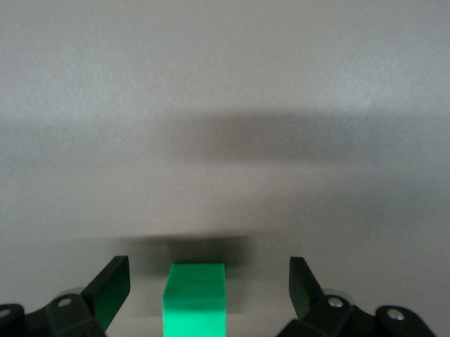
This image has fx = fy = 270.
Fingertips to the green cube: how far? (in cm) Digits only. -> 2.4
